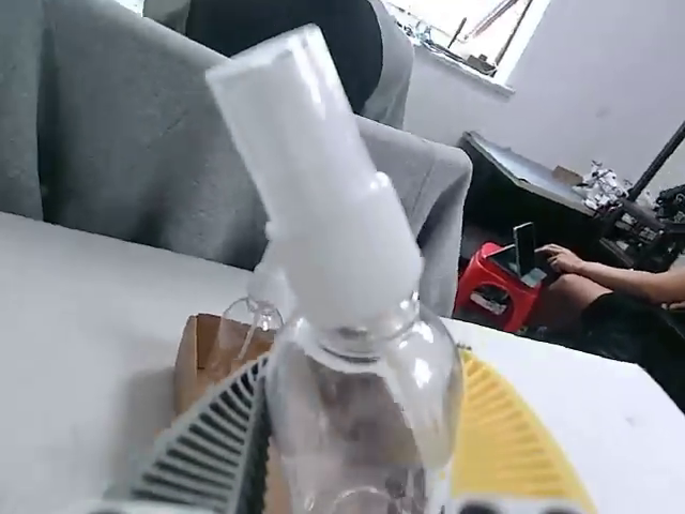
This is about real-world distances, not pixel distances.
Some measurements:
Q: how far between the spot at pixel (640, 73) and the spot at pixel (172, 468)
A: around 96.3 inches
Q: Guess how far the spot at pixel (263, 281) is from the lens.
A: around 11.6 inches
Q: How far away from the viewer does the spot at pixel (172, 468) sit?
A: around 3.2 inches
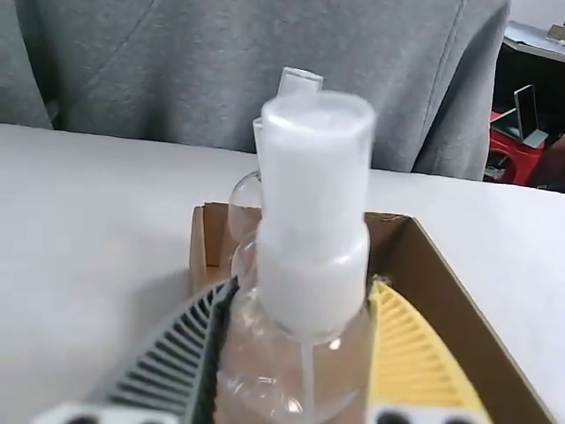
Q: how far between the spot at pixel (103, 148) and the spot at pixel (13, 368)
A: around 8.4 inches
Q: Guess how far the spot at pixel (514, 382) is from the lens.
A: around 7.8 inches
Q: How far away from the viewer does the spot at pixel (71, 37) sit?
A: around 12.5 inches
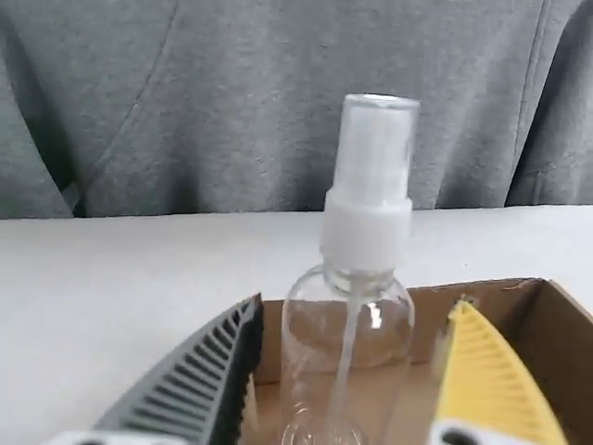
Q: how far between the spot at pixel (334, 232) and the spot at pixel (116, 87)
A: around 8.7 inches
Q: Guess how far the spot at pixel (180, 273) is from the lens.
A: around 10.3 inches
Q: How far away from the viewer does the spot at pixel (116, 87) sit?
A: around 10.7 inches
